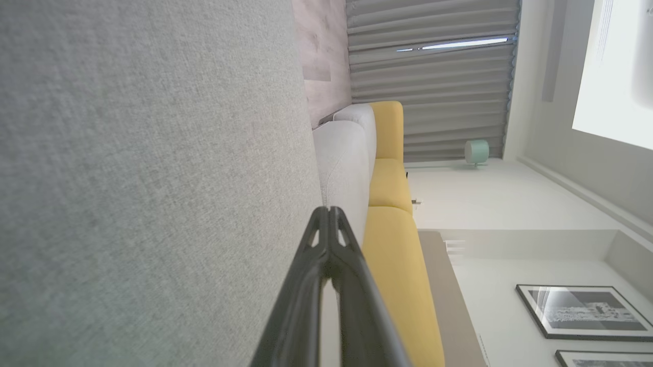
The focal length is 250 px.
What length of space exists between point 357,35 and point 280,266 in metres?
3.640

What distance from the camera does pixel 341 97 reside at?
2.681 meters

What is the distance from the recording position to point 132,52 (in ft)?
0.358

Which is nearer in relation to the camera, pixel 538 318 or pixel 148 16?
pixel 148 16

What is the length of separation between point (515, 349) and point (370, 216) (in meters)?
1.059

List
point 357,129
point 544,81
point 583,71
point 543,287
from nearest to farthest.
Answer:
1. point 357,129
2. point 543,287
3. point 583,71
4. point 544,81

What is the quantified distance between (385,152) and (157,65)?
9.055 feet

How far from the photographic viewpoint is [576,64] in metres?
2.318

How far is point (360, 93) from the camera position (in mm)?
3414

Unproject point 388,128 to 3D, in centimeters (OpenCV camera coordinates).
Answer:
(66.6, -70.7, 267.0)

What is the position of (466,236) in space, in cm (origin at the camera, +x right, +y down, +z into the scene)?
(108.4, 32.9, 190.9)

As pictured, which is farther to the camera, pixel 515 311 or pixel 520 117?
pixel 520 117

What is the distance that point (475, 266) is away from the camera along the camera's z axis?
188.3 centimetres

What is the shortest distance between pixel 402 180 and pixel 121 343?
7.244 ft

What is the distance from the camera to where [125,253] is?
0.106 m

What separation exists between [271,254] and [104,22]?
18.2 centimetres

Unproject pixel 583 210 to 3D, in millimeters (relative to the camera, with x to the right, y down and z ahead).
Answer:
(2092, 134, 1933)

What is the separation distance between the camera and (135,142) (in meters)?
0.110

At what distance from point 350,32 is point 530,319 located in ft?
11.308

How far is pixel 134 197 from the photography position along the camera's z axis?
0.360 feet

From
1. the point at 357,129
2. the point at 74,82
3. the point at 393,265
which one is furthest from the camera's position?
the point at 357,129

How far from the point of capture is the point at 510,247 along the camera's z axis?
1871 mm

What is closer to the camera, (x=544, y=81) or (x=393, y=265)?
(x=393, y=265)
